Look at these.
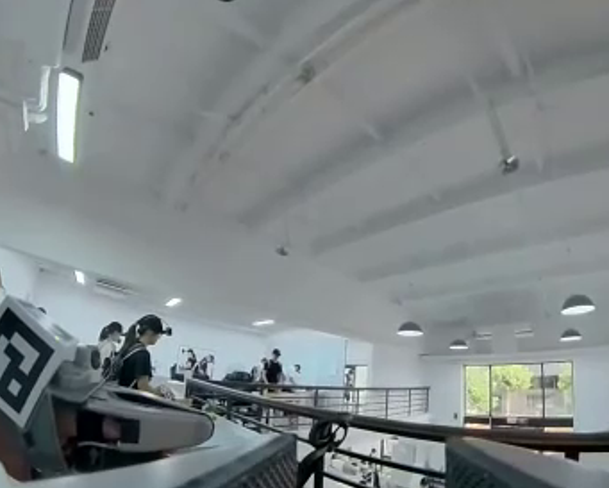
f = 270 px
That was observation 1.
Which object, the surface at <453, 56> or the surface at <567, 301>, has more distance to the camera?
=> surface at <567, 301>
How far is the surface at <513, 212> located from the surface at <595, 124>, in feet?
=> 5.7
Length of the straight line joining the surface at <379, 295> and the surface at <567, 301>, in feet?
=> 12.8
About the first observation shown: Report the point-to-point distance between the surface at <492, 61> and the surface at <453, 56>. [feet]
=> 1.1
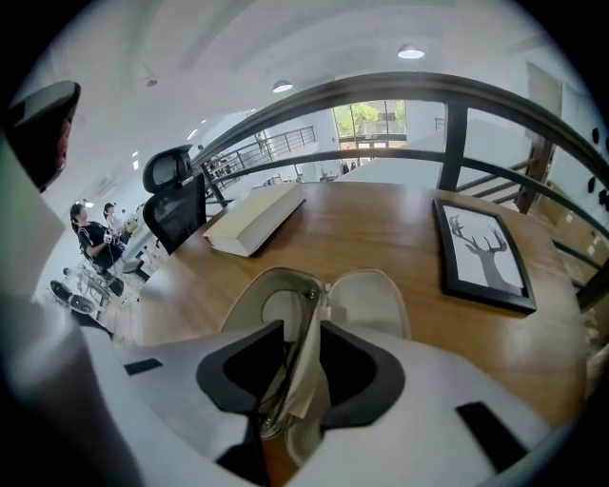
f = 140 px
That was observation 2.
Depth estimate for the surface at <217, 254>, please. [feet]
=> 1.0
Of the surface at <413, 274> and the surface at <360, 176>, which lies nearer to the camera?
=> surface at <413, 274>
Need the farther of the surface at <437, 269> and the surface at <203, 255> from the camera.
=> surface at <203, 255>
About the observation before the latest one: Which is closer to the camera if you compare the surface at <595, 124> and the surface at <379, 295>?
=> surface at <595, 124>
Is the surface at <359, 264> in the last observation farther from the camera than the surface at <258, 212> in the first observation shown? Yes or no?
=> No
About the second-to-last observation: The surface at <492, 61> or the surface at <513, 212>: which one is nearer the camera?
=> surface at <492, 61>
